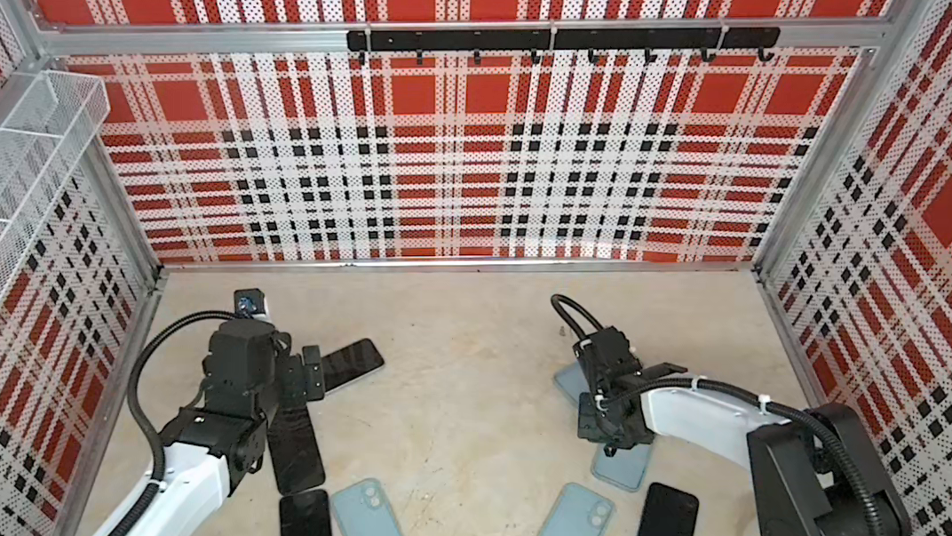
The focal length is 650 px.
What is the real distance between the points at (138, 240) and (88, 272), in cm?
14.6
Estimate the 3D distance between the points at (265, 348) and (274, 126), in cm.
53.1
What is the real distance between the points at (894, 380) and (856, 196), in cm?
29.4
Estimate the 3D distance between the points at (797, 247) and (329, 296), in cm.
86.1
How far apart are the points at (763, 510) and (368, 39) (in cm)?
74.6
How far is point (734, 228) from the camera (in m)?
1.213
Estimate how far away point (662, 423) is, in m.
0.685
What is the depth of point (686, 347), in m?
1.113
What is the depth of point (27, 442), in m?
0.912
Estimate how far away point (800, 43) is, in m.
0.933
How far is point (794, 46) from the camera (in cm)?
94.6
